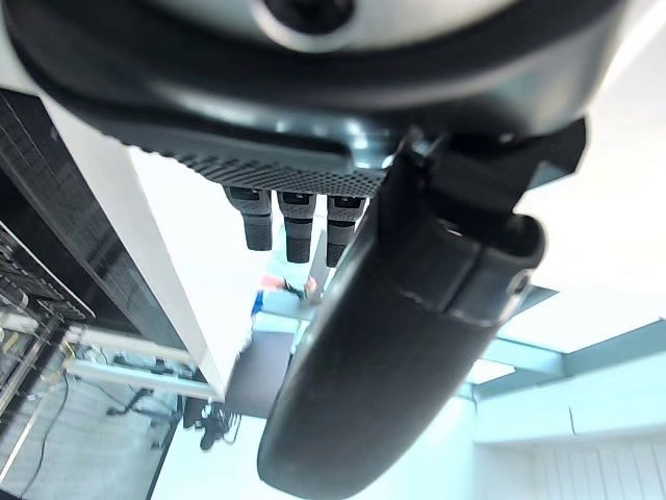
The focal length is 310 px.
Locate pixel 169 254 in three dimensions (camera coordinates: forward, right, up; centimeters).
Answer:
(25.7, -14.5, 0.6)

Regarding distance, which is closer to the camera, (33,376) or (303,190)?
(303,190)

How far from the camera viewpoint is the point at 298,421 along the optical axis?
6.9cm

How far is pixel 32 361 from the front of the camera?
64.1cm

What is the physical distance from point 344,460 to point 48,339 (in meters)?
0.86

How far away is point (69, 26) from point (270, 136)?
28mm

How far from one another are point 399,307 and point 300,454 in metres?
0.04

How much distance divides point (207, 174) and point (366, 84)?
0.05 metres

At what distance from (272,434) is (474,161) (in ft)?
0.24

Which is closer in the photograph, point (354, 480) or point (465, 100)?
point (465, 100)

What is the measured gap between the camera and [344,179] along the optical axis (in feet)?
0.25

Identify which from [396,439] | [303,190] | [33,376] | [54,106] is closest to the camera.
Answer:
[396,439]

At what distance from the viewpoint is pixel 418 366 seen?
0.197 ft

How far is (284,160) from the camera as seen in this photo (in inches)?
2.37

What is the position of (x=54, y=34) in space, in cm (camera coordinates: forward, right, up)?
(4.0, -3.9, 3.0)

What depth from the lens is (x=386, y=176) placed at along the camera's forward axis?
0.205ft

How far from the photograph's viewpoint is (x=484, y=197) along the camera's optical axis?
2.07 inches

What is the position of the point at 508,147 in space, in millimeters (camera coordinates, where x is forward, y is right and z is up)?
(52, 26, 19)

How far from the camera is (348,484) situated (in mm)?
75

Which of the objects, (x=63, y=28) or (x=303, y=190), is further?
(x=303, y=190)

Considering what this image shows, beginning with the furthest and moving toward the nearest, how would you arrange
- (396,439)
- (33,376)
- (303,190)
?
(33,376), (303,190), (396,439)

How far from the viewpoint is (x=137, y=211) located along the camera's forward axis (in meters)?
0.21
